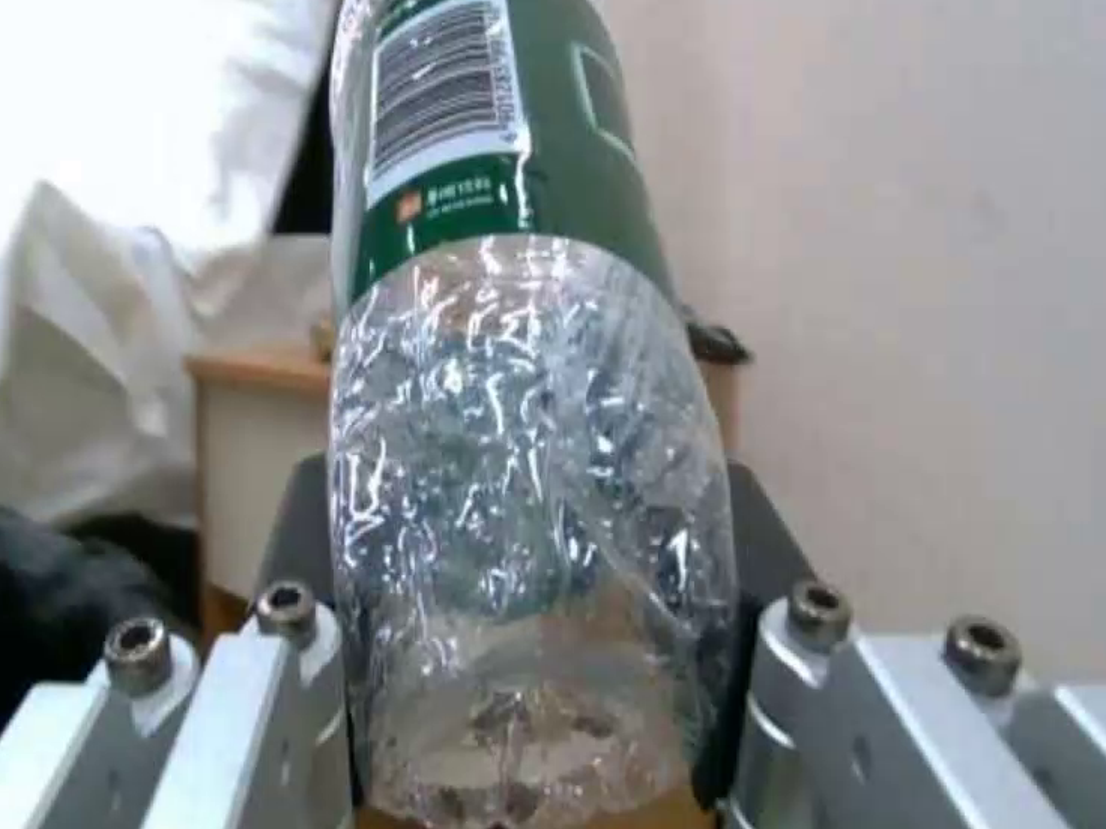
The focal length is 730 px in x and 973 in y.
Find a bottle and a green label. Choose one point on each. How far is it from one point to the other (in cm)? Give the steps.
Bottle: at (534, 515), depth ≈ 8.6 cm
Green label: at (519, 165), depth ≈ 10.7 cm
Difference in the image plane ≈ 3.7 cm
Depth difference = 10.7 - 8.6 = 2.1 cm
Distance = √(difference in the image plane² + depth difference²) = √(3.7² + 2.1²) = 4.3 cm
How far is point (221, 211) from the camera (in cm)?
78.9
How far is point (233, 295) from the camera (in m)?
0.782
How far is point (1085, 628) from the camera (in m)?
0.592
